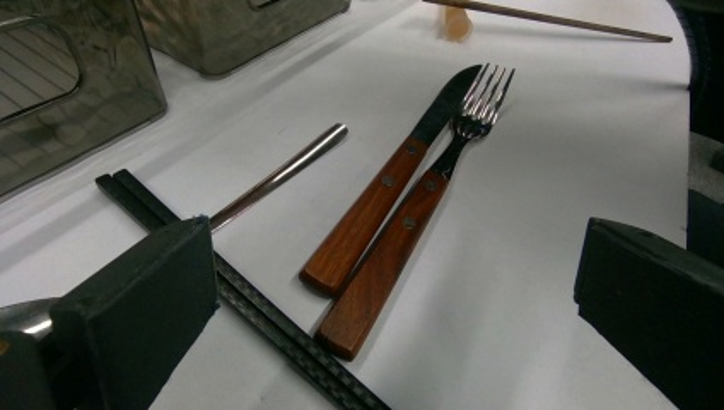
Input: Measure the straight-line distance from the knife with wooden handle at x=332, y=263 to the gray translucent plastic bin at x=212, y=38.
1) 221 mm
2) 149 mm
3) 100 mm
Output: 2) 149 mm
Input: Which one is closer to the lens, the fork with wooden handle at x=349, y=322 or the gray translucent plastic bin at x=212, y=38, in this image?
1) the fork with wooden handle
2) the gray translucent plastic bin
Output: 1) the fork with wooden handle
